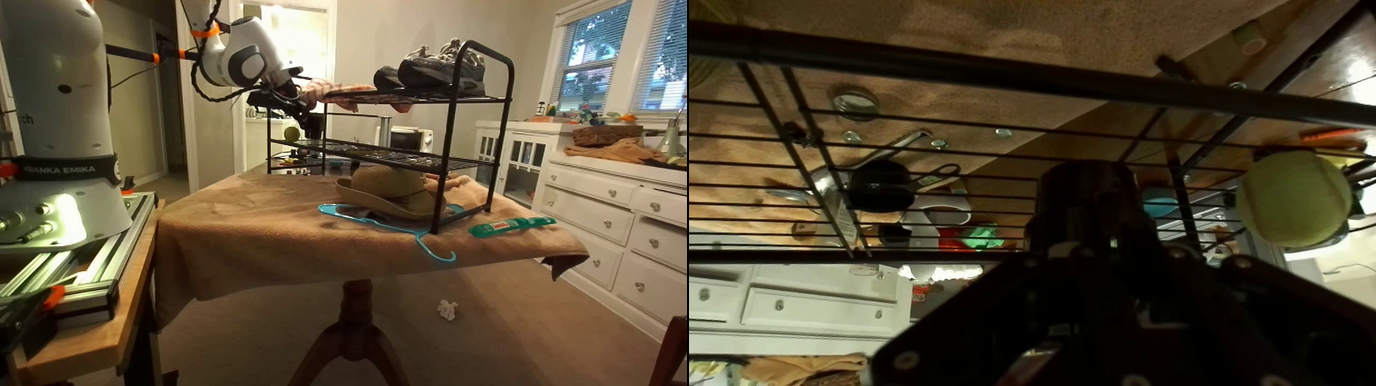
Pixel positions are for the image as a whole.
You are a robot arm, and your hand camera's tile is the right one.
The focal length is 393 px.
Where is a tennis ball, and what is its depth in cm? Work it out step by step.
Pixel: (1295, 199)
Opposite edges: (1271, 243), (1318, 155)
Apparent size = sqrt((1318 - 1271)**2 + (243 - 155)**2) = 100 px
Physical size ~ 6.4 cm
Depth = focal length * physical size / apparent size = 393 * 6.4 / 100 = 25.2 cm
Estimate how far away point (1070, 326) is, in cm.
12.2
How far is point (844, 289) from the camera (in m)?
1.769
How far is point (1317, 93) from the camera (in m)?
0.438
